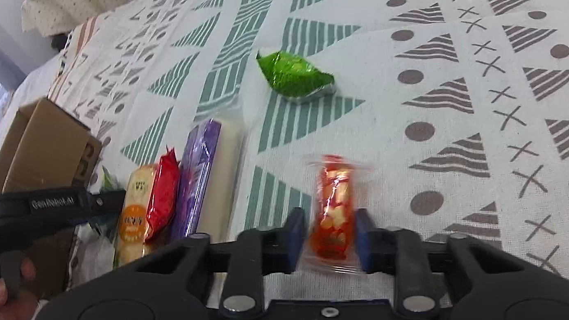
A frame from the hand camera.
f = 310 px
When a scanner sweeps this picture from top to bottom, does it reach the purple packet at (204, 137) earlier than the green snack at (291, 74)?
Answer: No
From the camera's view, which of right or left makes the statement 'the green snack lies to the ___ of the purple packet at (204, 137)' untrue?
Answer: Left
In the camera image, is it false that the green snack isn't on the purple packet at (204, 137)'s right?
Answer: Yes
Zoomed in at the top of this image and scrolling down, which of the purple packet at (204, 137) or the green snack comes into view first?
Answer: The green snack
